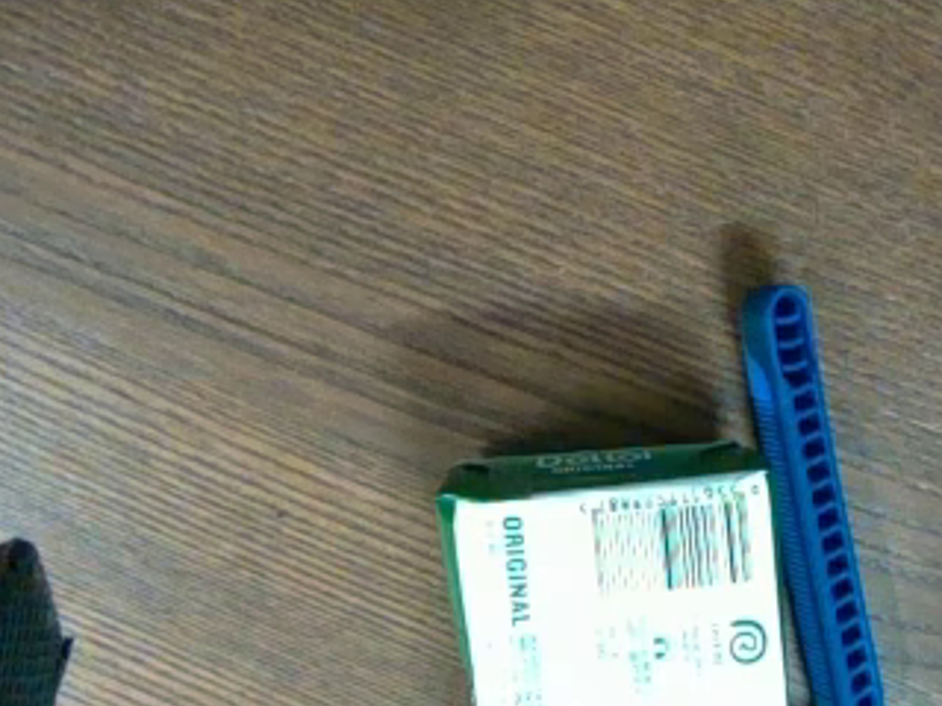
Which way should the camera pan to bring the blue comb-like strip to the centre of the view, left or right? Right.
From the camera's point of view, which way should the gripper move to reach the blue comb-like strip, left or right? Right.
